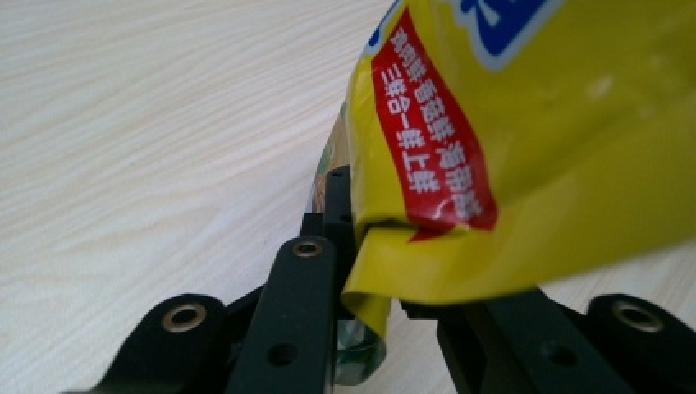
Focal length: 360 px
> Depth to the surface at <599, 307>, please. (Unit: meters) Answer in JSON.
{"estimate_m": 0.064}
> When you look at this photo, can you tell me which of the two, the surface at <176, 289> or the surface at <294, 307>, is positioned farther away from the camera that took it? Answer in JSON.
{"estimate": "surface at <176, 289>"}
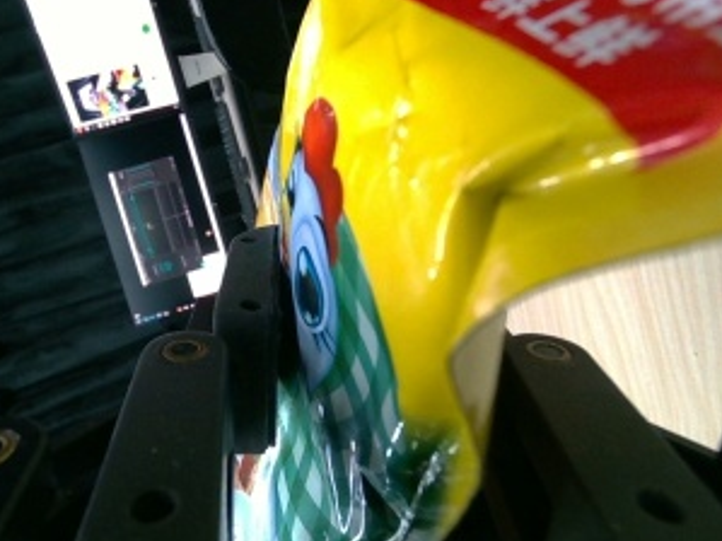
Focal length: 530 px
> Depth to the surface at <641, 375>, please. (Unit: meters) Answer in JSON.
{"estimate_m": 0.325}
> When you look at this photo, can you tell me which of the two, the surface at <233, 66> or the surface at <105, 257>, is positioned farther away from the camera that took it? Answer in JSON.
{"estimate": "surface at <105, 257>"}
